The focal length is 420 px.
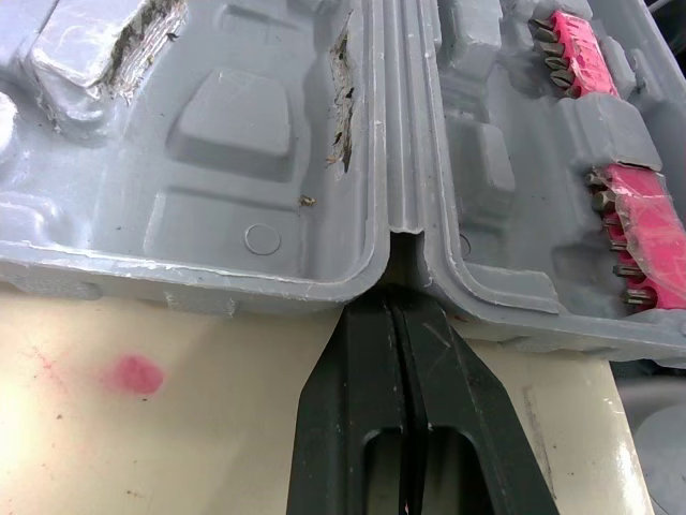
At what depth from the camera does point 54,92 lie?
88 millimetres

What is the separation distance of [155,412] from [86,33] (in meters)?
0.082

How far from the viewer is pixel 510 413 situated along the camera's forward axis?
0.061m

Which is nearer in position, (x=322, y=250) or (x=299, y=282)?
(x=299, y=282)

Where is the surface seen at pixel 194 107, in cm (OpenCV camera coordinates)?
(-3.6, -3.6, 10.0)

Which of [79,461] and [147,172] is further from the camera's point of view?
[147,172]

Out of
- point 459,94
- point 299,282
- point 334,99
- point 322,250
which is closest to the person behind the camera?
point 299,282

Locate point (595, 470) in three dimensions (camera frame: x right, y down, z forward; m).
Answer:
(0.060, 0.051, 0.100)

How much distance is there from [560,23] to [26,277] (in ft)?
0.603

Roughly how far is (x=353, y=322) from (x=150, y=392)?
42mm

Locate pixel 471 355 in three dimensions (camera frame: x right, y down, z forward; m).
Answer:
(0.021, 0.016, 0.070)

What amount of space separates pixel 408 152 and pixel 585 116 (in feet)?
0.251

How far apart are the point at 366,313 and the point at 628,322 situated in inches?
2.51

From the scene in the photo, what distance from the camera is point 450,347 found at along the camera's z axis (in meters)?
0.070

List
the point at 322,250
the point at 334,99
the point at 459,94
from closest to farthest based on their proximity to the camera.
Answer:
the point at 322,250
the point at 334,99
the point at 459,94

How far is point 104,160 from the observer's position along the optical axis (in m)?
0.093

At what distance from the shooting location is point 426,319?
0.251ft

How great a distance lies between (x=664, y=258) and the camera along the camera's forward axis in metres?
0.107

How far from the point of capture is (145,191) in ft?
0.306

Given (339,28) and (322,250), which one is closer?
(322,250)

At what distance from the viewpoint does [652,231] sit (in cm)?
11.0

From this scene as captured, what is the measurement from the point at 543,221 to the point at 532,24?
0.091 meters

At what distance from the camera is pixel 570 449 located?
0.330 ft
